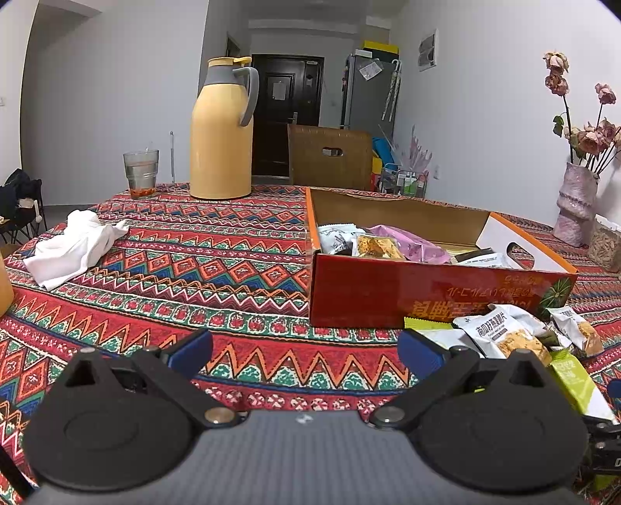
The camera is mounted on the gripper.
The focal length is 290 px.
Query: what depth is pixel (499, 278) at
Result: 0.7 ft
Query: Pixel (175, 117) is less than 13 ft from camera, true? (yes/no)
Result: yes
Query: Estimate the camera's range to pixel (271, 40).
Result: 12.3 ft
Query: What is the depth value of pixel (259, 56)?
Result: 12.8 ft
